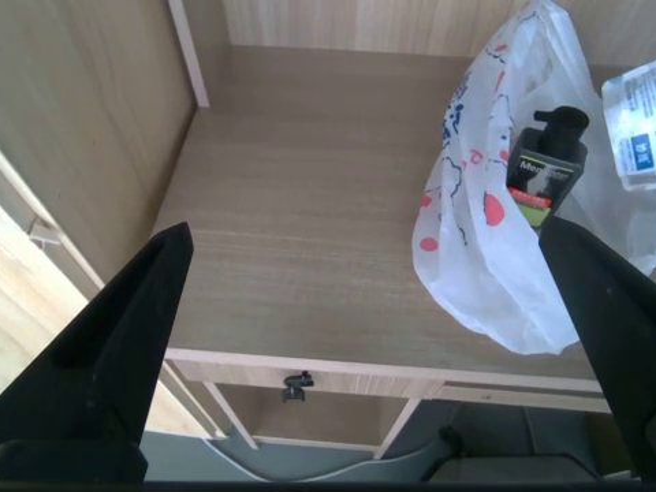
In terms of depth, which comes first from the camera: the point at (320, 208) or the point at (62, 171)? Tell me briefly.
The point at (62, 171) is closer.
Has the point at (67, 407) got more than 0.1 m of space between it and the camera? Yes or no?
no
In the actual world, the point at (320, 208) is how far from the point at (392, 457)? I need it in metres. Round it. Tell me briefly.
0.74 m
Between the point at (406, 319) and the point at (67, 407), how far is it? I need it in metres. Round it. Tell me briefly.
Approximately 0.37 m.
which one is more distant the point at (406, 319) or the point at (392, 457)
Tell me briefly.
Probably the point at (392, 457).
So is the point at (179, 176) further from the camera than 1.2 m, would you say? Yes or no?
no
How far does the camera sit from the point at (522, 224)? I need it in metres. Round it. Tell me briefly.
The depth is 0.35 m.
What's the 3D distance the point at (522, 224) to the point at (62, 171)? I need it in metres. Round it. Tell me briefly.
Around 0.36 m.
